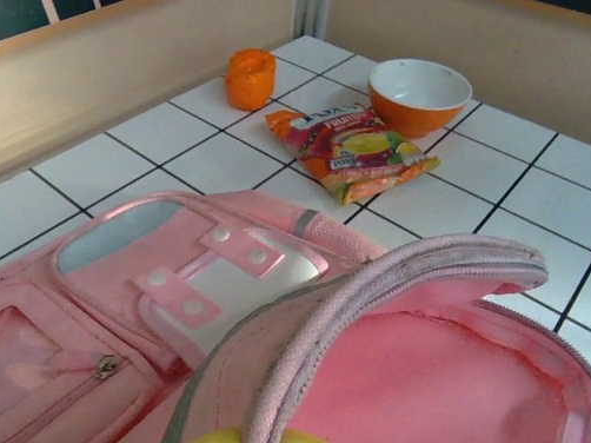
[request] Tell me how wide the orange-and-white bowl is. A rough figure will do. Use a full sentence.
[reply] The real width of the orange-and-white bowl is roughly 11cm.
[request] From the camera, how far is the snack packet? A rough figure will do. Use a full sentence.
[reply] The depth of the snack packet is 49cm.
